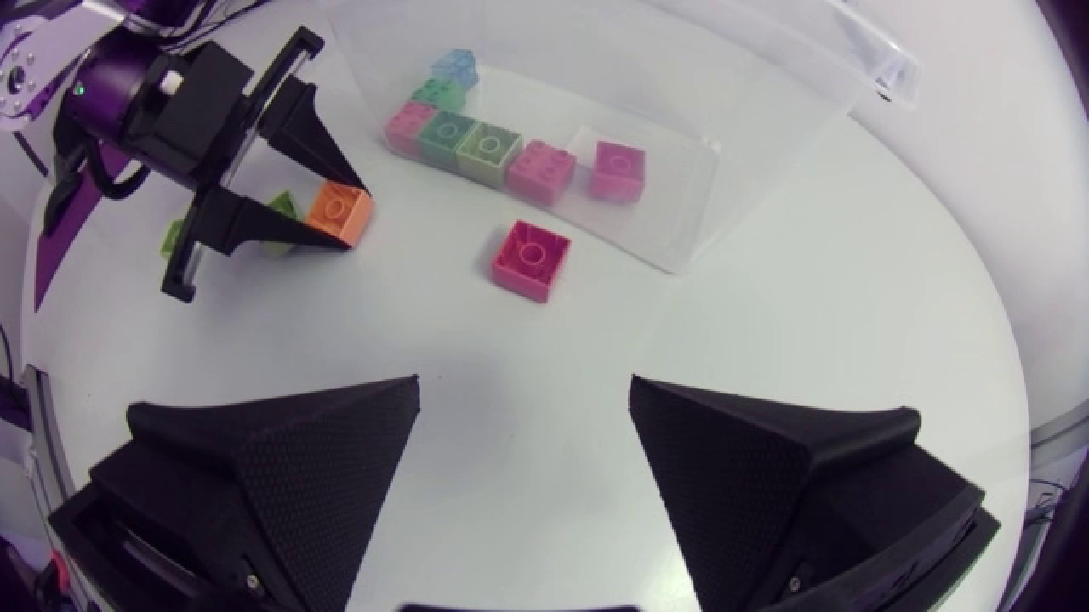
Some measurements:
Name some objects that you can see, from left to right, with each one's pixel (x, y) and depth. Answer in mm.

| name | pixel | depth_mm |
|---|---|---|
| green toy brick | [285, 204] | 216 |
| magenta toy brick | [402, 131] | 236 |
| green toy brick | [439, 141] | 230 |
| green toy brick | [443, 94] | 189 |
| blue toy brick | [460, 65] | 166 |
| green toy brick | [485, 155] | 222 |
| magenta toy brick | [530, 260] | 211 |
| magenta toy brick | [541, 172] | 211 |
| magenta toy brick | [618, 175] | 183 |
| clear plastic container | [722, 97] | 114 |

